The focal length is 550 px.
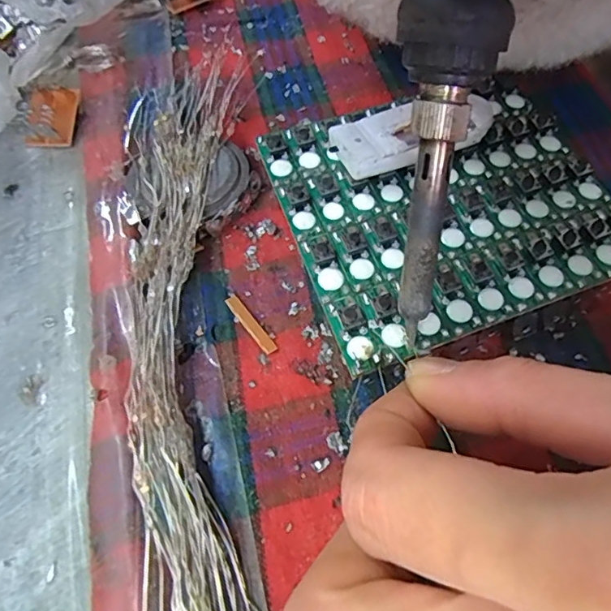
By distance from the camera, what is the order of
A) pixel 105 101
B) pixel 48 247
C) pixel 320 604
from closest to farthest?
pixel 320 604 < pixel 48 247 < pixel 105 101

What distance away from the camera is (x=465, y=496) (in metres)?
0.080

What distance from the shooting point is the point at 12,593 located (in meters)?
0.139

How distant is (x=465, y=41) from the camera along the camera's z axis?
10.0cm

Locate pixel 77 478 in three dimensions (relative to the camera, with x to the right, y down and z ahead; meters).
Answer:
(-0.057, 0.043, 0.151)

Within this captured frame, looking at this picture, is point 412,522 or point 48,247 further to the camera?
point 48,247

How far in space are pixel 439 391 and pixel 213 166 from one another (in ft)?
0.352

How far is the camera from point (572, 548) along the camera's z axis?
0.214 feet

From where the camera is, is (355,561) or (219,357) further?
(219,357)

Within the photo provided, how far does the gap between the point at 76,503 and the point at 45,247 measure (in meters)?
0.084

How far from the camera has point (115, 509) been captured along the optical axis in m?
0.140

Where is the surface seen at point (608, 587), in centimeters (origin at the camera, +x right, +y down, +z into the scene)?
(3.4, 3.1, 6.1)

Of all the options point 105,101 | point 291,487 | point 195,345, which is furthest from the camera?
point 105,101

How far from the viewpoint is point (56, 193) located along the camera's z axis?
19.8 centimetres

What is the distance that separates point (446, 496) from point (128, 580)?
0.084 meters

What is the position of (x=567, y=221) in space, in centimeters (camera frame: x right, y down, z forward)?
(7.8, -2.5, 15.6)

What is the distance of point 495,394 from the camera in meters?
0.107

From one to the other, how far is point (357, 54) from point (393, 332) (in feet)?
0.451

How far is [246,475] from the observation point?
0.144m

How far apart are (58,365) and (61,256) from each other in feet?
0.125

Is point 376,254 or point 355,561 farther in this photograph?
point 376,254

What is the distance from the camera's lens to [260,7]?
24.2cm

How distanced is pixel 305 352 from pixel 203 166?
0.231 feet
